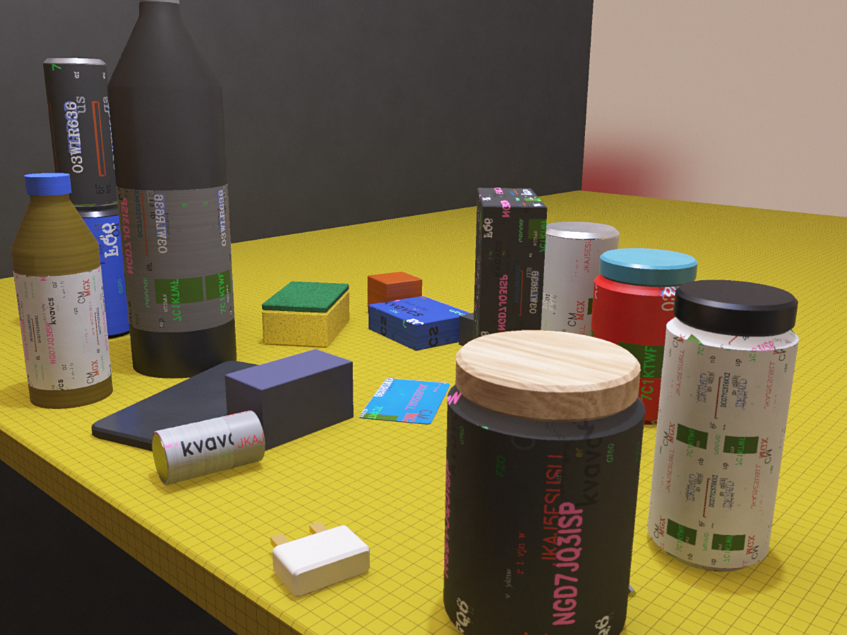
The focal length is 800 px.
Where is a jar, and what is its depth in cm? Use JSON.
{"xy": [541, 485], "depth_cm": 30.8}
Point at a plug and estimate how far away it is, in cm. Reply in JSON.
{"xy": [319, 559], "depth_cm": 38.4}
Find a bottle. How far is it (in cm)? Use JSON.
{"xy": [60, 299], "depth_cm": 57.9}
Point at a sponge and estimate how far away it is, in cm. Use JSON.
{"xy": [305, 314], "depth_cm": 74.1}
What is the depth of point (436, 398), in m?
0.626
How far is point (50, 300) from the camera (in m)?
0.577
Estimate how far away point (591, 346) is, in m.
0.349
